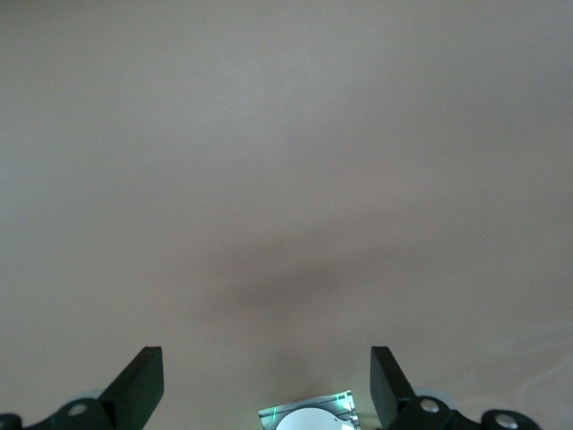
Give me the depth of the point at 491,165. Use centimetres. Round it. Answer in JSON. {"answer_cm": 61}
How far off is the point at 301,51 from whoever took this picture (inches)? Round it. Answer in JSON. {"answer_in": 22}
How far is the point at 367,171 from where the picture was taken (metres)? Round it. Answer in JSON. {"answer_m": 0.61}
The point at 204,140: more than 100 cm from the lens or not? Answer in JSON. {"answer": false}
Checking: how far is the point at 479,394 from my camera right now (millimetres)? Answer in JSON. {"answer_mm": 700}
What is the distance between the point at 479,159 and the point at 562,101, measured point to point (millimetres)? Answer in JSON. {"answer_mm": 163}
